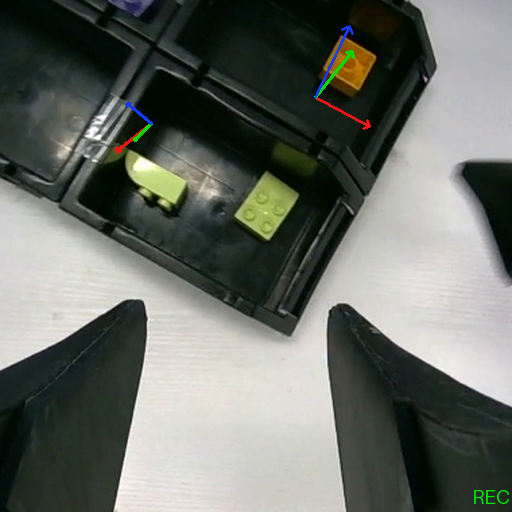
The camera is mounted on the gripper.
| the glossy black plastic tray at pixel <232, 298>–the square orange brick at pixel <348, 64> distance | 8 inches. |
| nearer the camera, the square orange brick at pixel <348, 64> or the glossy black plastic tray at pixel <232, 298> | The glossy black plastic tray. |
